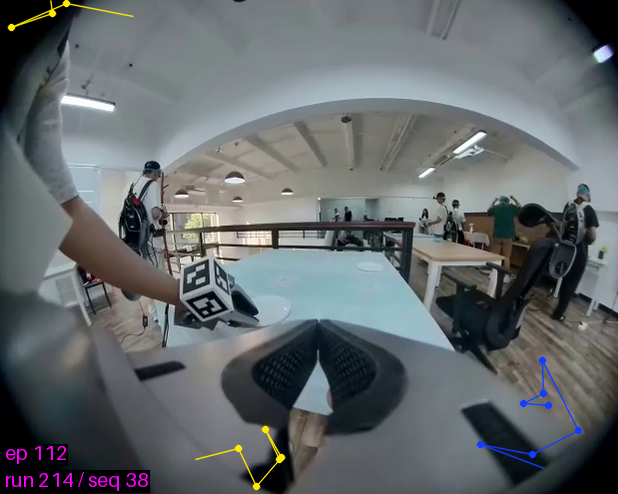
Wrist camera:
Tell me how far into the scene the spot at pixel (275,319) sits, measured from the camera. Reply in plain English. I'd estimate 386 mm.
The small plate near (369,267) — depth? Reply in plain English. 774 mm, roughly.
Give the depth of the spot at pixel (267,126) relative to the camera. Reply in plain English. Estimated at 1439 mm.
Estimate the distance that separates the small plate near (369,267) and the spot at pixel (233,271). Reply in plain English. Looks like 746 mm.
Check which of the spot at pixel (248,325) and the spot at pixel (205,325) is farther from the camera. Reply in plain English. The spot at pixel (248,325) sits farther back.
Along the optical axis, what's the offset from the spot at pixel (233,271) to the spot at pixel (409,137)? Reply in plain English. It's 2411 mm farther away.
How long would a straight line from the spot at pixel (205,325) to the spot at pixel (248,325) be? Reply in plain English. About 103 mm apart.
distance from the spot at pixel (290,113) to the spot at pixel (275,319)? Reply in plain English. I get 1787 mm.
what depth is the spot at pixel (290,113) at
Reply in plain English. About 1238 mm.
